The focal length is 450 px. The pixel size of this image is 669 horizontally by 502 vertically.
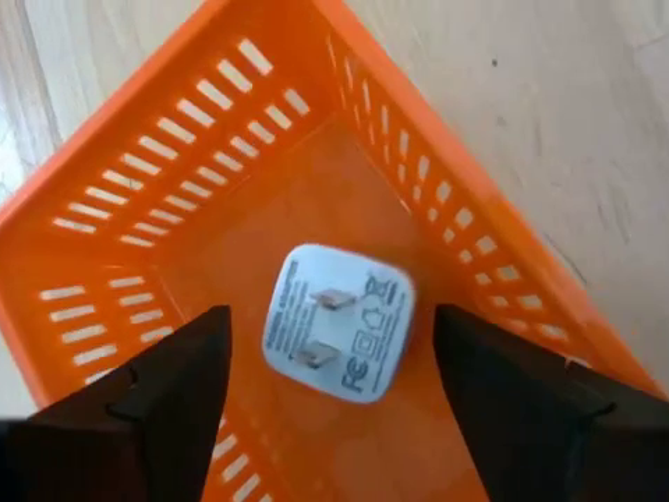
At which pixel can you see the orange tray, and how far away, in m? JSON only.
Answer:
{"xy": [116, 209], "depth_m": 0.128}

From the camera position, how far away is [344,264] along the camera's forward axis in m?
0.106

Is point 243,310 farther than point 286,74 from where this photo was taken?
Yes

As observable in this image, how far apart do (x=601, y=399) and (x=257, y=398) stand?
11.1 cm

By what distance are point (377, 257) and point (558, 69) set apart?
0.073 metres

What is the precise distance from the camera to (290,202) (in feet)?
0.490

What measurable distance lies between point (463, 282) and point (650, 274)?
0.047 m

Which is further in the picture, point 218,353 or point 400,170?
point 400,170

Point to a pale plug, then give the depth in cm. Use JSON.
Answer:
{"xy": [336, 321], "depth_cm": 10.6}

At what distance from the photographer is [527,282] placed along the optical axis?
0.084 metres

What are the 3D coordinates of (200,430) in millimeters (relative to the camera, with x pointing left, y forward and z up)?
(25, 81, -33)

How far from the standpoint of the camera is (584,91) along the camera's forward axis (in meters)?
0.130

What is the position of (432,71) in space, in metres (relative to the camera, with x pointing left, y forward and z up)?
(-0.030, 0.140, 0.055)

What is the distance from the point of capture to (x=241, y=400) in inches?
6.01

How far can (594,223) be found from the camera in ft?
0.424

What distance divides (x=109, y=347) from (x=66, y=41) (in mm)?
133

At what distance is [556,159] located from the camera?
132 millimetres

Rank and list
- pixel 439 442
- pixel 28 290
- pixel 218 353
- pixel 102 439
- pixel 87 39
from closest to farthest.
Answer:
pixel 102 439 < pixel 218 353 < pixel 28 290 < pixel 439 442 < pixel 87 39

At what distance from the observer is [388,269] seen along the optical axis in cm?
10.4
